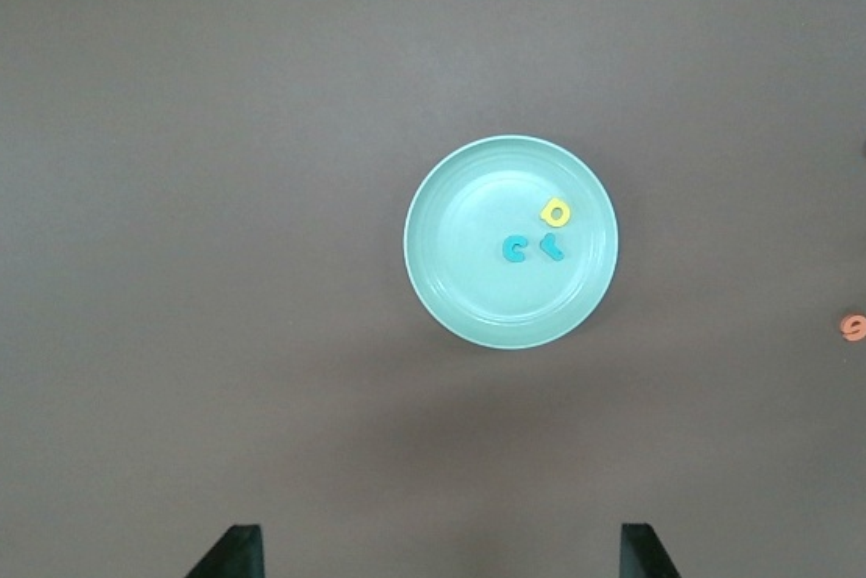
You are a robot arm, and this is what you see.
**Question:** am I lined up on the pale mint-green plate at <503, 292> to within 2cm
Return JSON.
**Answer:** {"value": false}

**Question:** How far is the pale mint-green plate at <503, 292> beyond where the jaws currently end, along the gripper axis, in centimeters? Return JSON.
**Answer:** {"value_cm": 42.5}

